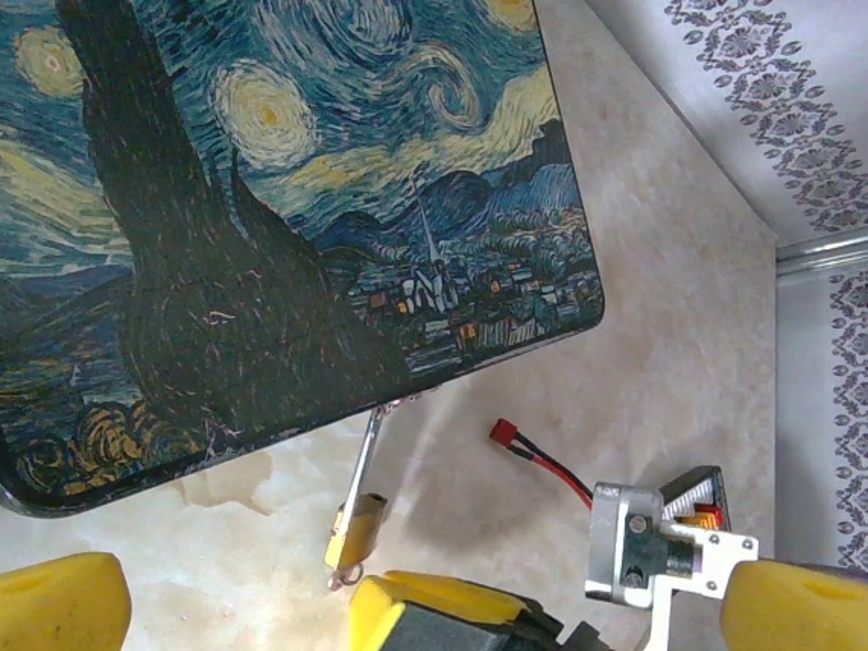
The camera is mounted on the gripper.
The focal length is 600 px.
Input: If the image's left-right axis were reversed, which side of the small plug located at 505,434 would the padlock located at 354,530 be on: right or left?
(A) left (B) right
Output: B
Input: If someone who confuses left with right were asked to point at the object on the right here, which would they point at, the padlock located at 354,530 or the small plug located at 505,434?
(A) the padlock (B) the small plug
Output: A
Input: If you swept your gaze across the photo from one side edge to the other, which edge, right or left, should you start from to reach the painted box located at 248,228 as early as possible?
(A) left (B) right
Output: A
